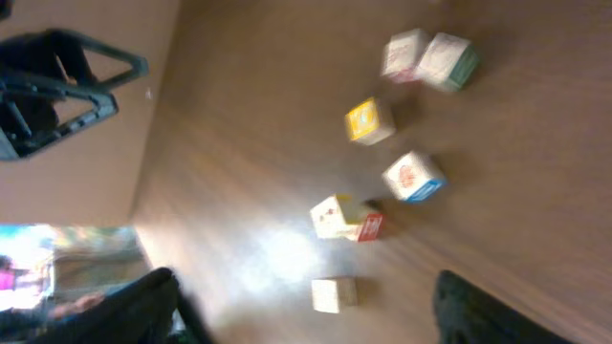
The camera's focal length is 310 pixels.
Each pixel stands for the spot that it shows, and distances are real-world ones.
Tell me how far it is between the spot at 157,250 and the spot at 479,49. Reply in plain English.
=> The actual distance between the spot at 157,250 and the spot at 479,49 is close to 759mm.
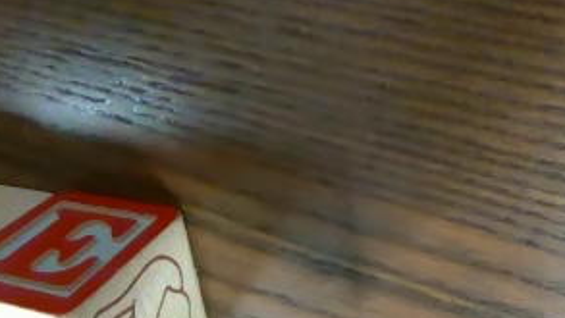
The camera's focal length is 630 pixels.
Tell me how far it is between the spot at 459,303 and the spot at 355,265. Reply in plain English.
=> The actual distance between the spot at 459,303 and the spot at 355,265 is close to 18mm.
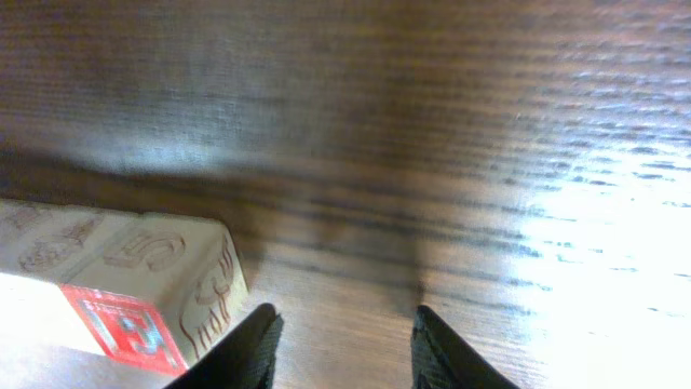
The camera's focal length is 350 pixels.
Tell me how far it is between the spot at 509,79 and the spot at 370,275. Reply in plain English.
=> The actual distance between the spot at 509,79 and the spot at 370,275 is close to 59mm.
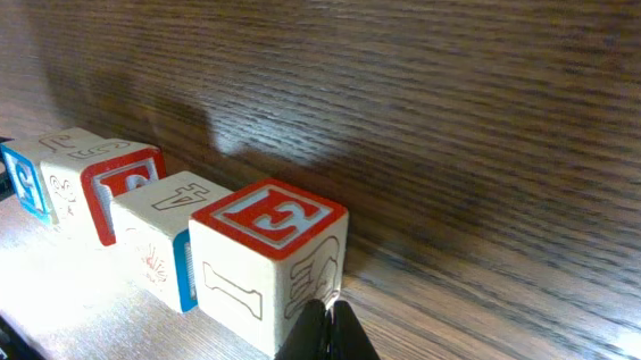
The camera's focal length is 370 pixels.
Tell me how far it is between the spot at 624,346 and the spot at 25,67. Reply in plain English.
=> The actual distance between the spot at 624,346 and the spot at 25,67 is close to 265mm.
